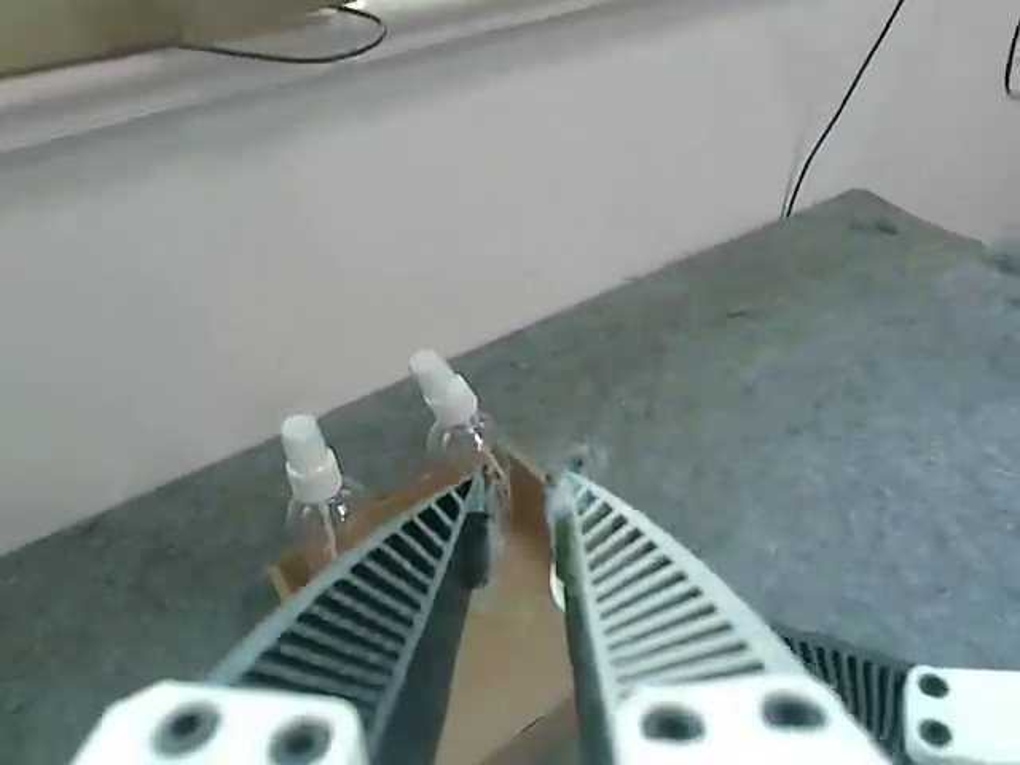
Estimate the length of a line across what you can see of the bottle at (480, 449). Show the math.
Actual span ≈ 3.1 cm
Edges: (448, 464), (499, 441)
Span in the image = √((499 - 448)² + (464 - 441)²) = 56 px
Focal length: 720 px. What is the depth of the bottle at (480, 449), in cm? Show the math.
Depth = focal length × actual span / span in the image = 720 × 3.1 / 56 = 39.9 cm
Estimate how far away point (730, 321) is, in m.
0.588
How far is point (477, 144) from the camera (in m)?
0.504
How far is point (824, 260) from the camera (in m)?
0.647
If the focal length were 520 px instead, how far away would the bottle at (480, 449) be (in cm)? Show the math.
Depth = focal length × actual span / span in the image = 520 × 3.1 / 56 = 28.8 cm
